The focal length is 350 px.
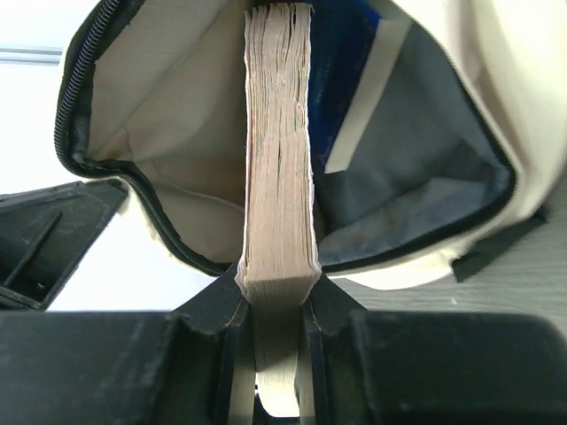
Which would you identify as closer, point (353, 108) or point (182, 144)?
point (182, 144)

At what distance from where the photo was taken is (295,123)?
0.323 feet

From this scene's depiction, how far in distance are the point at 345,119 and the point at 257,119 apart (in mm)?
214

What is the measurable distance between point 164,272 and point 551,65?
782 mm

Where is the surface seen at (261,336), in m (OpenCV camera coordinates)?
(-0.007, 0.035, 0.097)

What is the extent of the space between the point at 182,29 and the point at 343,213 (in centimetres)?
22.7

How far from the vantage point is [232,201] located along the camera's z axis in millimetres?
263

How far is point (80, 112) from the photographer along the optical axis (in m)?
0.150

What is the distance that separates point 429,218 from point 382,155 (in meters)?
0.096

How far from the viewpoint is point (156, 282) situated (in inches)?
30.84

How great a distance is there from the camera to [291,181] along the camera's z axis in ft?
0.309

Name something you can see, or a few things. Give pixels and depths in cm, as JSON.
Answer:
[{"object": "thick book", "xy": [276, 142], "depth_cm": 9.7}]

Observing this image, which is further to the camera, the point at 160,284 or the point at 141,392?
the point at 160,284

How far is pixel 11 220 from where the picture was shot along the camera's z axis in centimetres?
18.7

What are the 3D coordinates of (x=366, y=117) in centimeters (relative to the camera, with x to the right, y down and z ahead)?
(7.0, -8.2, 29.9)

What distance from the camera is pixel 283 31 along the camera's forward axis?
0.107m

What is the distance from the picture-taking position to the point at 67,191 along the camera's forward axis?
0.191 metres

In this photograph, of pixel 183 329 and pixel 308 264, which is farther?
pixel 308 264
